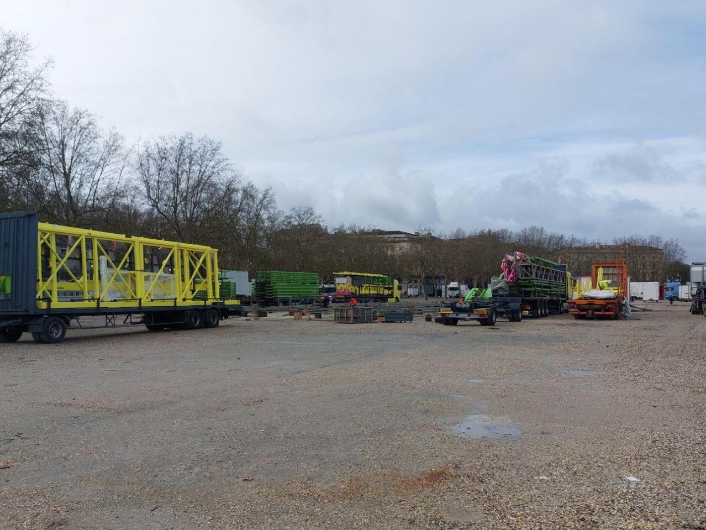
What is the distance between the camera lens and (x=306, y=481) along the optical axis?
4711mm

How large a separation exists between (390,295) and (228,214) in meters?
19.3

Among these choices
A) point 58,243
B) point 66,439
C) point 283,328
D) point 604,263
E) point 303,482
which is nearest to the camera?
point 303,482

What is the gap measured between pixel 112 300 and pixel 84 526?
16705 millimetres

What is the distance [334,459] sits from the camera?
208 inches

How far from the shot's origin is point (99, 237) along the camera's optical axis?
1909cm

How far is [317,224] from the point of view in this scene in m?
74.5

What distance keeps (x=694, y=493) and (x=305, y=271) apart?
66575mm

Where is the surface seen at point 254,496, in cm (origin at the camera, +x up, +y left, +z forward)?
(-181, 76, 441)

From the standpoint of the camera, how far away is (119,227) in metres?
42.4

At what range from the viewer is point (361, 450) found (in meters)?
5.53

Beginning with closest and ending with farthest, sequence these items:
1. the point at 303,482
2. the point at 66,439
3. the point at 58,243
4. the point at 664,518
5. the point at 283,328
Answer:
the point at 664,518 → the point at 303,482 → the point at 66,439 → the point at 58,243 → the point at 283,328

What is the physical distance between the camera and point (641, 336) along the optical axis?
746 inches

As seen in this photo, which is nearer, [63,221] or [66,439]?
[66,439]

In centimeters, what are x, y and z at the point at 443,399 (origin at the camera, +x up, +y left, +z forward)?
(-192, -130, 805)

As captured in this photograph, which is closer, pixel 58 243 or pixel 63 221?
pixel 58 243

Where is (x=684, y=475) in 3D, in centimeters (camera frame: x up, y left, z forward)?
(-176, -278, 468)

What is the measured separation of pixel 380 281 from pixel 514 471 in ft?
177

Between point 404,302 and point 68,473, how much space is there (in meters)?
55.1

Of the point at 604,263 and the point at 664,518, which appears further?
the point at 604,263

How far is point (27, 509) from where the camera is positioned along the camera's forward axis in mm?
4197

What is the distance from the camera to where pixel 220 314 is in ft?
83.6

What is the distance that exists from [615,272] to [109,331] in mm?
27276
